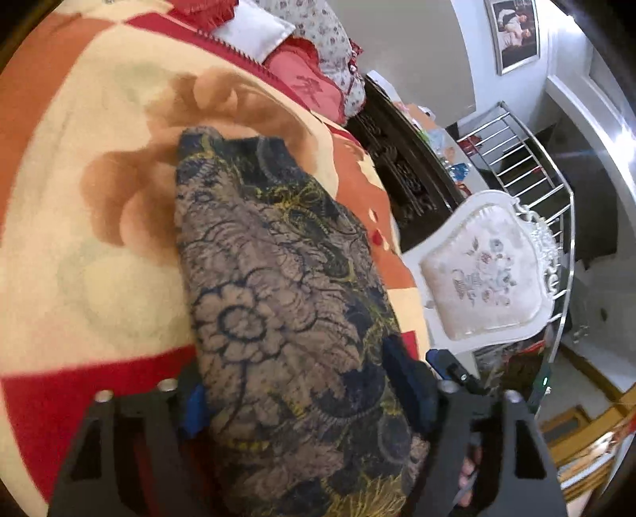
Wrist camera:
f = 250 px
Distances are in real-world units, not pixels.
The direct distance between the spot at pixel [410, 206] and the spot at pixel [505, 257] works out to 0.521 m.
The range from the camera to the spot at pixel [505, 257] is 0.565 m.
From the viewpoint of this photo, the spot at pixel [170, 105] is 0.118 m away.
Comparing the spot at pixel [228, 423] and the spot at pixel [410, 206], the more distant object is the spot at pixel [410, 206].
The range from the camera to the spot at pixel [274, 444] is 0.069 m.
